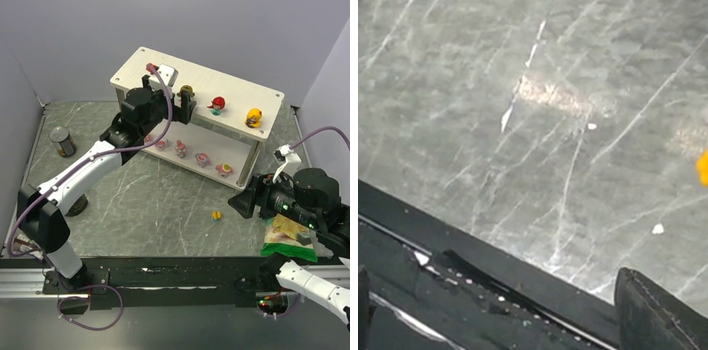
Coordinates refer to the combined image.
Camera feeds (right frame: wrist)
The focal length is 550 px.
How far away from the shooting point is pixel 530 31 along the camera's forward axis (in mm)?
535

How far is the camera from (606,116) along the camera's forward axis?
486 millimetres

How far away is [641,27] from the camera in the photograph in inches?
19.13

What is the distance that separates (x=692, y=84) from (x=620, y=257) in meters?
0.152

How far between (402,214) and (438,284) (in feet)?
0.289

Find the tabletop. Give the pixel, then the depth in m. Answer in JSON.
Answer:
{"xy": [549, 93], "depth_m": 0.514}

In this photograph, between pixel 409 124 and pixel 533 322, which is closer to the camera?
pixel 533 322

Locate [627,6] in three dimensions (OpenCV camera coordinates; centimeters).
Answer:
(8.1, -14.6, 49.4)

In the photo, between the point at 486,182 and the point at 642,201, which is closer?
the point at 642,201

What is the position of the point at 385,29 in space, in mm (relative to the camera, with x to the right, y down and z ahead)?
(-164, -160, 619)

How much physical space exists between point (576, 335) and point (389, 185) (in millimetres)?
256

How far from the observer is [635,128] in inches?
18.60

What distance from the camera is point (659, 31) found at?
1.568ft

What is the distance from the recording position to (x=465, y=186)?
0.539 m

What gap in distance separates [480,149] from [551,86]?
0.297 ft

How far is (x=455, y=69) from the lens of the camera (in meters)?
0.566

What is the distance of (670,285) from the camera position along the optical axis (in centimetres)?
43.9
